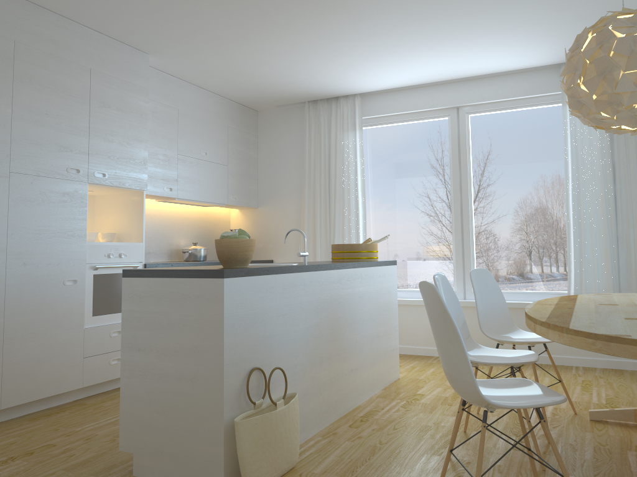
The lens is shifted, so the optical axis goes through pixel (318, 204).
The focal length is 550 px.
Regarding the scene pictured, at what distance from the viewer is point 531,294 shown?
509 cm

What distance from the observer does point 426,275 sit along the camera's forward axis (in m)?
5.57

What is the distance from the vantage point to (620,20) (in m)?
2.61

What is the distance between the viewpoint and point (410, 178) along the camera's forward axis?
5716 millimetres

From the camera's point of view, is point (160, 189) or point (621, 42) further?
point (160, 189)

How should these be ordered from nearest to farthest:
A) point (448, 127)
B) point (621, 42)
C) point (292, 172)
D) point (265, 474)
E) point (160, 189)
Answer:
point (265, 474) < point (621, 42) < point (160, 189) < point (448, 127) < point (292, 172)

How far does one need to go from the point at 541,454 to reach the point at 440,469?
567 mm

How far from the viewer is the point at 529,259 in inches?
203

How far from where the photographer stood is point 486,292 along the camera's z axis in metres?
3.70

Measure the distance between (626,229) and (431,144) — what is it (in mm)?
1938

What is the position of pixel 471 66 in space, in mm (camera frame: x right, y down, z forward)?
(1399, -1257, 5044)

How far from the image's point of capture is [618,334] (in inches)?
73.4

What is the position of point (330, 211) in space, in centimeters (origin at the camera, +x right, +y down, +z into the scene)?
(13, 8, 587)

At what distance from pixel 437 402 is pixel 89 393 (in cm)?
249

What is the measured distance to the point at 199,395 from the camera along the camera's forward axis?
7.92 ft

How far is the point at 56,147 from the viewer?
377 centimetres

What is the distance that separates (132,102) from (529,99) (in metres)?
3.59

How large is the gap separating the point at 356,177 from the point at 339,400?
2831 mm

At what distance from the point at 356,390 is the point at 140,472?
155cm

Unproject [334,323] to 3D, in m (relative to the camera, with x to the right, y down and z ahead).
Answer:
(0.10, 0.74, 3.41)

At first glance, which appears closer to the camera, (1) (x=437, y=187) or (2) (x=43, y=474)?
(2) (x=43, y=474)

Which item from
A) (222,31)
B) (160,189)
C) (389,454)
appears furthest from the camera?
(160,189)
